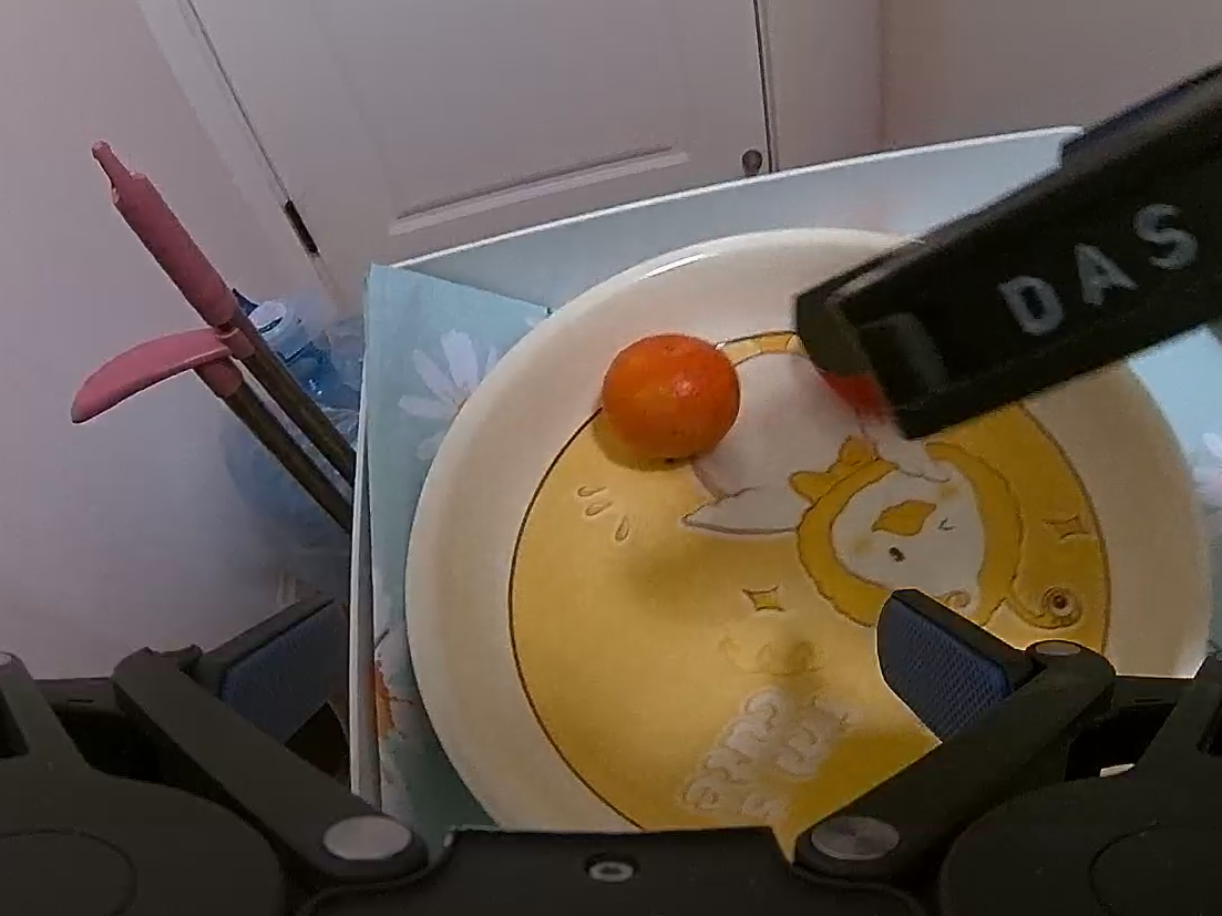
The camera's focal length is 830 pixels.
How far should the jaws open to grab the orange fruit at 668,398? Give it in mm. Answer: I'd estimate 39mm.
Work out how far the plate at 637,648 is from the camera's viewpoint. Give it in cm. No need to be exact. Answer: Around 21cm.
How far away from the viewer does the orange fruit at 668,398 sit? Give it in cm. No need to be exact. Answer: Depth: 22cm.
